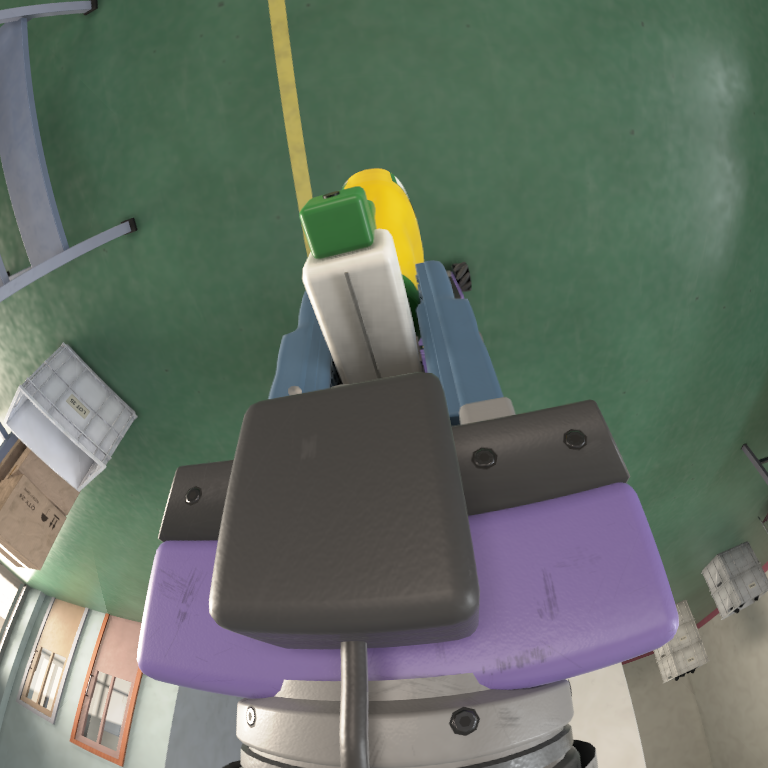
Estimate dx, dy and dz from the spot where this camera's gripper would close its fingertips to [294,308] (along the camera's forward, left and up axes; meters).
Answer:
(1.212, 0.320, 0.238)

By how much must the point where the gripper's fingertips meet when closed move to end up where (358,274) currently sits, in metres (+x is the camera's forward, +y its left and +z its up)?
(-0.062, 0.004, -0.007)

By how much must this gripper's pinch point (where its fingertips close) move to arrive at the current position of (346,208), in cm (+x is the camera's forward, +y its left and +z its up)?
(-7.0, 0.7, 0.8)

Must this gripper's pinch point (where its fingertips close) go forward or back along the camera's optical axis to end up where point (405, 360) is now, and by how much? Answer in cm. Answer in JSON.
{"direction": "back", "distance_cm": 4.5}

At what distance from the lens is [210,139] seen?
3.280 feet

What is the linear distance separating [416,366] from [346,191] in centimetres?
5.2

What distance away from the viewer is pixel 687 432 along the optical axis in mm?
1792

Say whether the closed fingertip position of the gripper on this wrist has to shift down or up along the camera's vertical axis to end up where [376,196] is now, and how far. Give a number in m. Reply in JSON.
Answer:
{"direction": "up", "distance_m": 0.069}

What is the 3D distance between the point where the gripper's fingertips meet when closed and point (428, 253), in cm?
118.3

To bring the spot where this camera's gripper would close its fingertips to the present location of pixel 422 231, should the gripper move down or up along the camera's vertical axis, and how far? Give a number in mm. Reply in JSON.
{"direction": "up", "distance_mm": 465}

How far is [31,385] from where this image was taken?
3.816ft

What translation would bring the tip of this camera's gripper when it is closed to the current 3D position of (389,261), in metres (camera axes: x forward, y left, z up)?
(-0.064, -0.003, -0.004)

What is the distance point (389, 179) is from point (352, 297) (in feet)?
0.554

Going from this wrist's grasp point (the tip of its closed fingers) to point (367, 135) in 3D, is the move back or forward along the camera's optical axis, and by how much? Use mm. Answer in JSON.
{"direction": "forward", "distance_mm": 872}

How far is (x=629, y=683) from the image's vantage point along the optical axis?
5395 mm

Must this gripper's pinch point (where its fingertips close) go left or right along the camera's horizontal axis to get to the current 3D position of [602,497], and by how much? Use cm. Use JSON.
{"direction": "right", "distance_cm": 3.9}

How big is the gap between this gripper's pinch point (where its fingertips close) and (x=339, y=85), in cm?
116.2

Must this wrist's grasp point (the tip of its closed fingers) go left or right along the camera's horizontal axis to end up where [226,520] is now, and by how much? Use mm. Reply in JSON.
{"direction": "left", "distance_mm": 18}

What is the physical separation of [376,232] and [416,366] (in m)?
0.040

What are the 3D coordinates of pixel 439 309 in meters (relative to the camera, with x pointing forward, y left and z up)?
(0.118, -0.017, 0.023)
